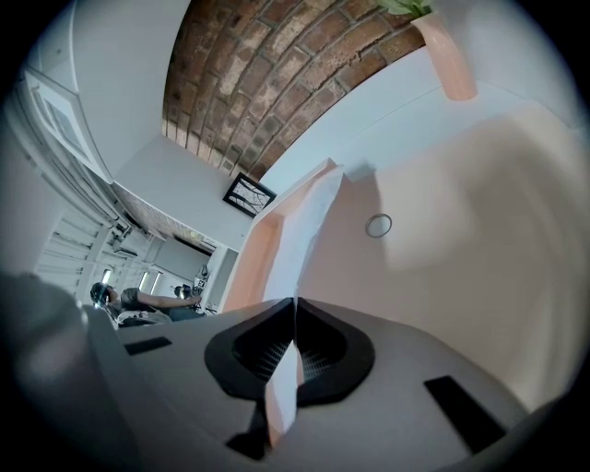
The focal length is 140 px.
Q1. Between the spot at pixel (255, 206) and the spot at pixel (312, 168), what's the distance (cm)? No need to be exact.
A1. 24

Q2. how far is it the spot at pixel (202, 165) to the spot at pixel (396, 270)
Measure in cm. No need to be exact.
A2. 60

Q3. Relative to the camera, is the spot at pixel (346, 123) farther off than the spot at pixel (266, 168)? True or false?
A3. false

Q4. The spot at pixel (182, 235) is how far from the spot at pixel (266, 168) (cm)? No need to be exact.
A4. 203

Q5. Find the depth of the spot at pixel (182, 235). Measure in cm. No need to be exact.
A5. 175

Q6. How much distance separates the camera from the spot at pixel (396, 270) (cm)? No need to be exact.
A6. 10

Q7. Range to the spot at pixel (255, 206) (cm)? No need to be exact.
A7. 49

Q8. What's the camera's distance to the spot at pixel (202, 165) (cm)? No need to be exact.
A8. 42

